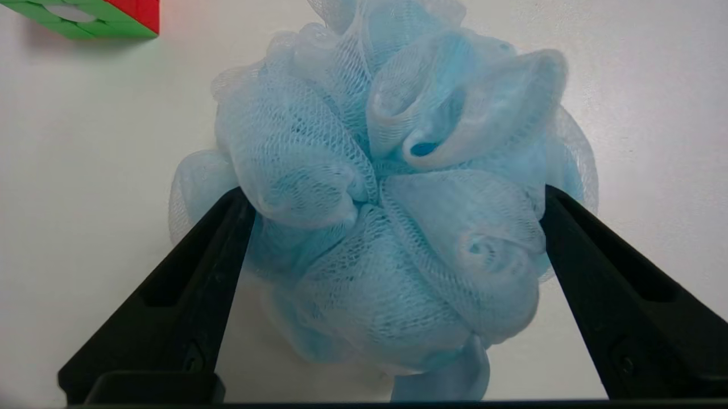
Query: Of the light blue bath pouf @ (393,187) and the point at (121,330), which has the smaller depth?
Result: point at (121,330)
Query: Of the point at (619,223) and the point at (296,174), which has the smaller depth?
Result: point at (296,174)
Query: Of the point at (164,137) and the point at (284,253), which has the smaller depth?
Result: point at (284,253)
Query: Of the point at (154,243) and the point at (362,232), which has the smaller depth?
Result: point at (362,232)
